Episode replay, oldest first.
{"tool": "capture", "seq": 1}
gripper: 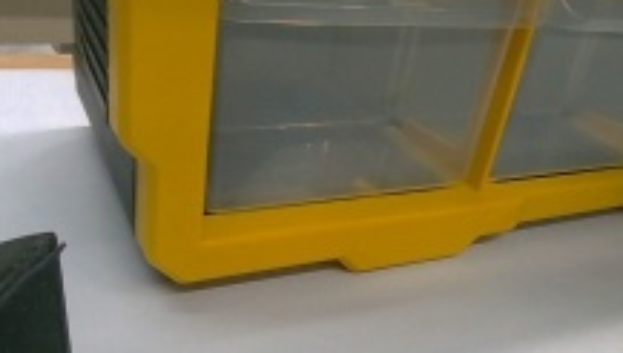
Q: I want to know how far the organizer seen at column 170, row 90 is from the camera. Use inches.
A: 6.7 in
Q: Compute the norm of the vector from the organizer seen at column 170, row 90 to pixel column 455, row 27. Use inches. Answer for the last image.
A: 4.1 in
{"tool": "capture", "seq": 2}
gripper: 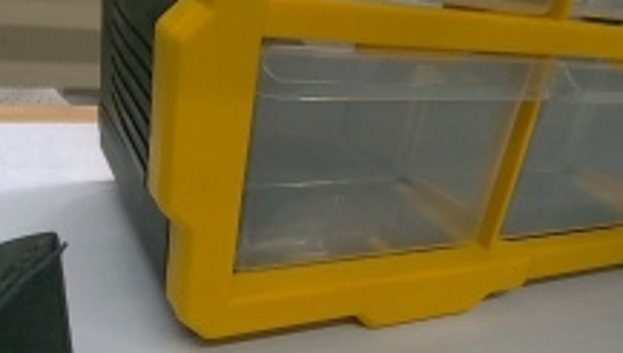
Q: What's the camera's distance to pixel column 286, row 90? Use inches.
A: 7.2 in
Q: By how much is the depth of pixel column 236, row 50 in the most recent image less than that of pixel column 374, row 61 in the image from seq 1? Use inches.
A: 1.7 in
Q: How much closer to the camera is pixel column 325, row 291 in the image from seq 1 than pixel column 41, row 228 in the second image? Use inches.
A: 1.9 in
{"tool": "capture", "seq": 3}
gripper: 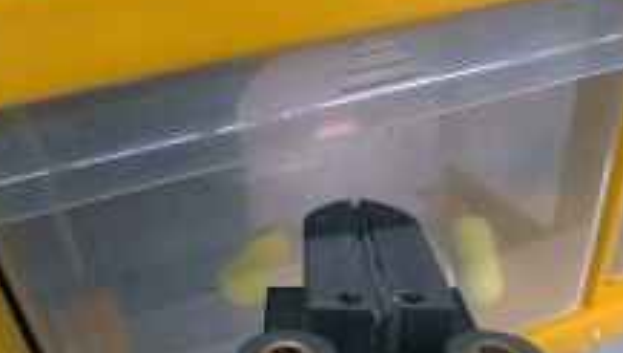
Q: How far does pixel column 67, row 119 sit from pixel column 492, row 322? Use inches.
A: 3.8 in
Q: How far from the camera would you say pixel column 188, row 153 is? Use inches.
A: 3.0 in
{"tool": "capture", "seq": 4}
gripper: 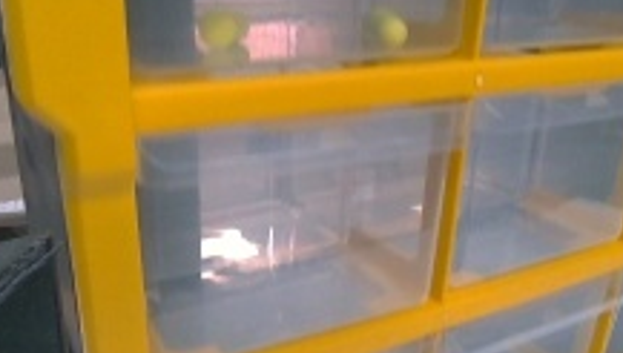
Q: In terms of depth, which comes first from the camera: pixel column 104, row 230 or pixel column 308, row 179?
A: Pixel column 104, row 230
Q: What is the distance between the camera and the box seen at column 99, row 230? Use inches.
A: 6.3 in
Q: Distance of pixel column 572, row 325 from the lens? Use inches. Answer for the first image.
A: 8.9 in
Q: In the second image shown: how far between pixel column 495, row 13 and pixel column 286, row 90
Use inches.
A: 3.3 in
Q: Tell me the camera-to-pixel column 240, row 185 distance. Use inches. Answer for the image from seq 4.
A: 7.4 in
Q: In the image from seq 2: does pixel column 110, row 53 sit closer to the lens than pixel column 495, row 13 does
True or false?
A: False
